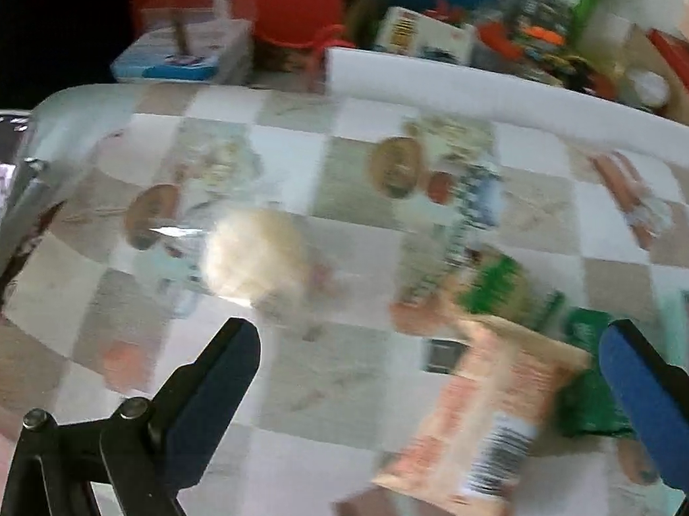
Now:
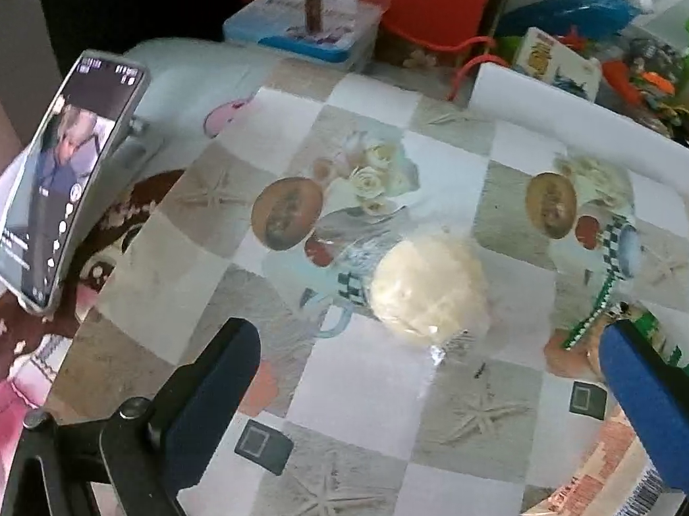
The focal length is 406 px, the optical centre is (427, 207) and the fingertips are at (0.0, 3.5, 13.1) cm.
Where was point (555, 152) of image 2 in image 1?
[403, 117]
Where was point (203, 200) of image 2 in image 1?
[86, 218]
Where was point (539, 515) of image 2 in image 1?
[386, 480]
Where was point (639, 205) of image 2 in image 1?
[504, 153]
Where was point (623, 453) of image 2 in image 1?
[467, 410]
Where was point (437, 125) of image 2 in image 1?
[282, 115]
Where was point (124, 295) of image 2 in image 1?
[26, 303]
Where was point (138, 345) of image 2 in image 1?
[39, 342]
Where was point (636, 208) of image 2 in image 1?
[501, 156]
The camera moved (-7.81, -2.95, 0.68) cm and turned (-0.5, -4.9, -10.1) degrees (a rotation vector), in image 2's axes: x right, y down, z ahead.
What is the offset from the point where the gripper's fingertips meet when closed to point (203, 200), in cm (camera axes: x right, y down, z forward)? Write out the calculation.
In image 1: (86, 218)
Lens distortion: too large to triangulate
Estimated depth: about 21.3 cm
Right of the camera: about -13.2 cm
Down from the camera: about -0.4 cm
From the fingertips = (right, down, depth) - fingertips = (-13.2, -0.4, 21.3) - (0.0, 3.5, 13.1) = (-13.2, -3.9, 8.2) cm
Would closing now pinch that exact spot? no
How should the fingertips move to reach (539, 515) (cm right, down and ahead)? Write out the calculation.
In image 1: (386, 480)
Lens distortion: too large to triangulate
Estimated depth: about 14.4 cm
Right of the camera: about 5.2 cm
Down from the camera: about 14.4 cm
From the fingertips = (right, down, depth) - fingertips = (5.2, 14.4, 14.4) - (0.0, 3.5, 13.1) = (5.2, 10.9, 1.3) cm
Would closing now pinch that exact spot? no
